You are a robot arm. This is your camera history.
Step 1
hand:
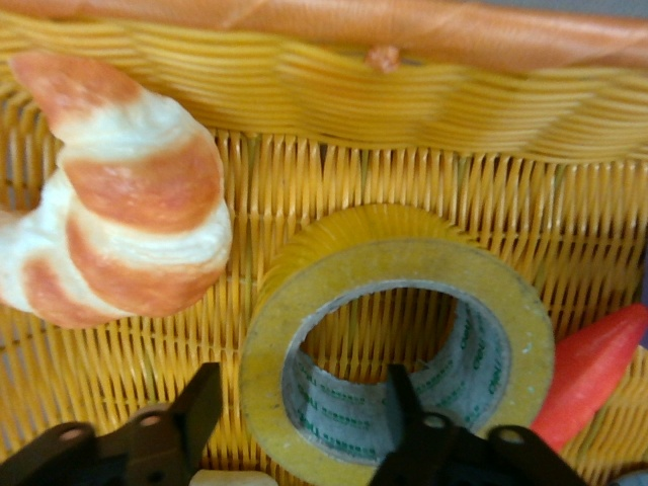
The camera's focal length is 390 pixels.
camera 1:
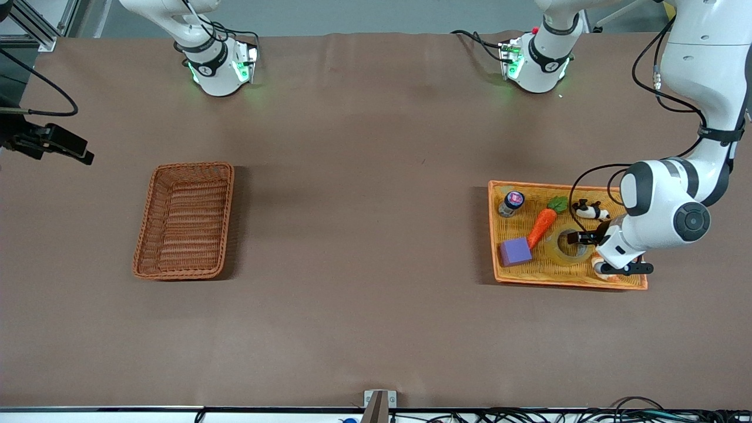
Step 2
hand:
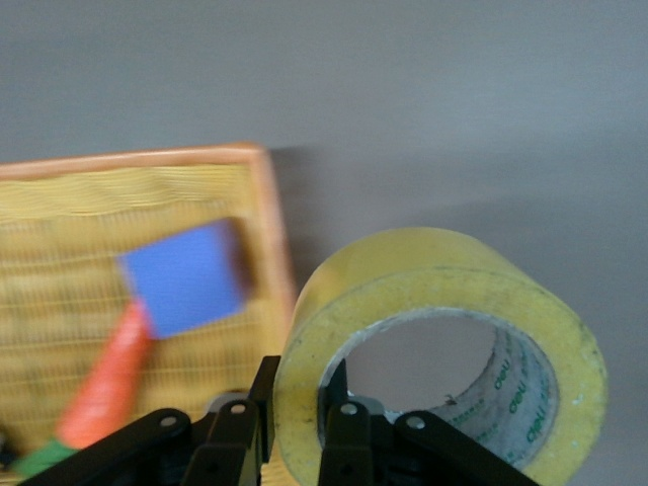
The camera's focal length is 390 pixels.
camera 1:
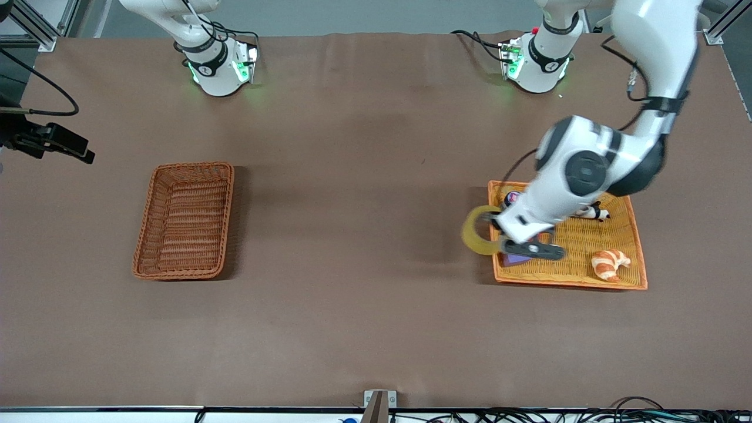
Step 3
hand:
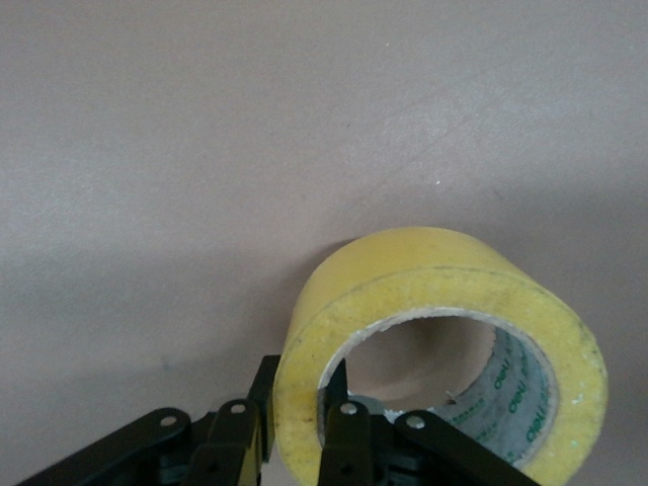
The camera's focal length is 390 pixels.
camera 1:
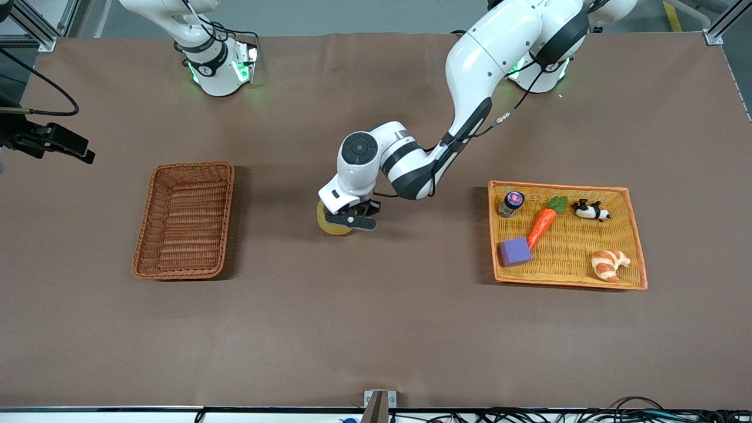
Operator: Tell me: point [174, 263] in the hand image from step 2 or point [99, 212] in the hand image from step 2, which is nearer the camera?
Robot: point [174, 263] in the hand image from step 2
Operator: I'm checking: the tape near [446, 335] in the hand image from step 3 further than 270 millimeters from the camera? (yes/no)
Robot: no
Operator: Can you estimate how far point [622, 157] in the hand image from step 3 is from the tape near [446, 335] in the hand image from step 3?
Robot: 129 millimeters
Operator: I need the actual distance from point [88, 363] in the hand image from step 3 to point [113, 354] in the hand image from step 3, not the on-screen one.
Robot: 13 millimeters
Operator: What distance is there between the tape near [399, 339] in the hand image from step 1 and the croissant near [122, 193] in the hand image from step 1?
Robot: 138 millimeters
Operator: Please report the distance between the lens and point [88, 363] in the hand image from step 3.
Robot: 186 millimeters
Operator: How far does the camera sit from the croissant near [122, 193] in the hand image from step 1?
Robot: 113 millimeters
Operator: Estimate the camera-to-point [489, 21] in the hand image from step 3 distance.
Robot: 187 millimeters
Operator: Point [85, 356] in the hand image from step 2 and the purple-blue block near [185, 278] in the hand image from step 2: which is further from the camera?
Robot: point [85, 356] in the hand image from step 2
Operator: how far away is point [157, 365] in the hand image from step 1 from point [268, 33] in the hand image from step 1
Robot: 159 millimeters
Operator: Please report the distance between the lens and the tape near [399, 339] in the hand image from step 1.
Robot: 192 millimeters
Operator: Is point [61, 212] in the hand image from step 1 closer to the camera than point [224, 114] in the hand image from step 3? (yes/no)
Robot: yes
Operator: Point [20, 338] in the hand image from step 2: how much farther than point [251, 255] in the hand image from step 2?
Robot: 46 millimeters
